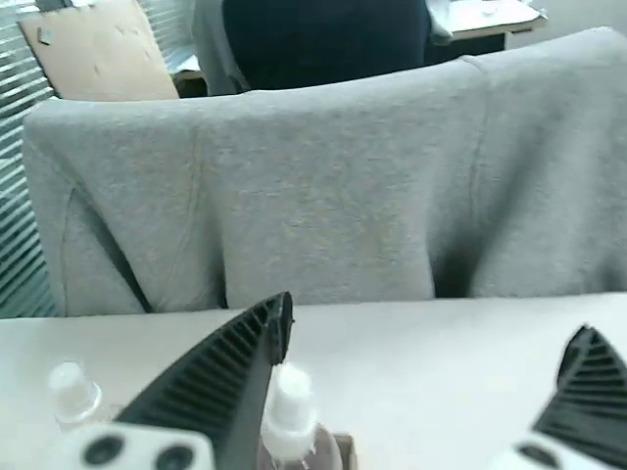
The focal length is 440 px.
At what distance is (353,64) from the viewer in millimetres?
662

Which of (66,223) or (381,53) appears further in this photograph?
(381,53)

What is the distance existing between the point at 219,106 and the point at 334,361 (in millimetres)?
218

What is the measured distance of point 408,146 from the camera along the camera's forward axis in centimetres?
29.2

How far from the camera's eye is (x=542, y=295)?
39.4 cm

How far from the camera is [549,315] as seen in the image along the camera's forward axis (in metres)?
0.368

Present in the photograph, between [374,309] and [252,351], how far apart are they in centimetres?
31.0

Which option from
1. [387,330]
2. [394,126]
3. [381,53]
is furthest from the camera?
[381,53]

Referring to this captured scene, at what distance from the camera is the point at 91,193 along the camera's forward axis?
350 mm

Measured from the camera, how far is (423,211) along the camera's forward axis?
337mm

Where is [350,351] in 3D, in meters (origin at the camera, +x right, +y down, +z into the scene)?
(0.023, 0.097, 0.371)

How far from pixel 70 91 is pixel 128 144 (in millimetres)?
891

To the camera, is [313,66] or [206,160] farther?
[313,66]

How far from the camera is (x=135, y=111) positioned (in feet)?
1.052

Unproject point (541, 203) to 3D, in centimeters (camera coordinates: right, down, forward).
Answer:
(16.7, -2.4, 33.8)

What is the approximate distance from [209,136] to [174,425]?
240 mm

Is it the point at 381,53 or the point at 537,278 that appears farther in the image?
the point at 381,53

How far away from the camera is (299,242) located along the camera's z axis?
0.359m

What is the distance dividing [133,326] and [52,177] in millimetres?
164

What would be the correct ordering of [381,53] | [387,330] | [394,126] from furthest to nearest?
[381,53]
[387,330]
[394,126]

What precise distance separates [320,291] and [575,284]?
226 millimetres

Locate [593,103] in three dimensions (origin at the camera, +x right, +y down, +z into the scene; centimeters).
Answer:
(17.8, -8.7, 29.1)

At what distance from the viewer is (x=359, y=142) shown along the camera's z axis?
28.9cm
